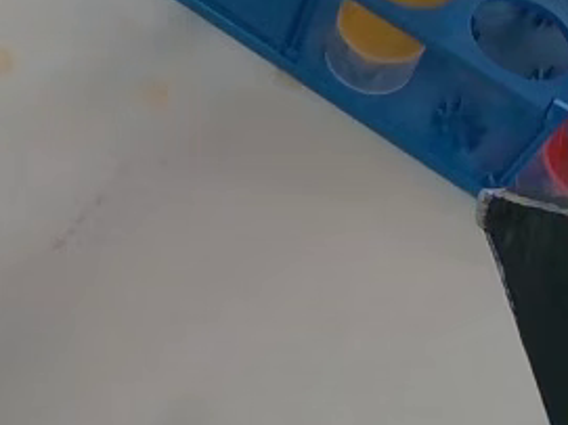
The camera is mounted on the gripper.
Operator: What's the depth to the surface at x=330, y=139? Report lengths in m. Leave out the unit.
Robot: 0.262
Operator: Next, the distance between the surface at x=330, y=139 and the surface at x=166, y=112. Report lengths in m. Leave out the unit.
Robot: 0.052
Operator: How far does the surface at x=166, y=112 lie from the point of view of this shot? Report lengths in m. Leave out the unit.
Robot: 0.247
Operator: The surface at x=353, y=32 is how far from the camera? Report lengths in m. Leave out the unit.
Robot: 0.240
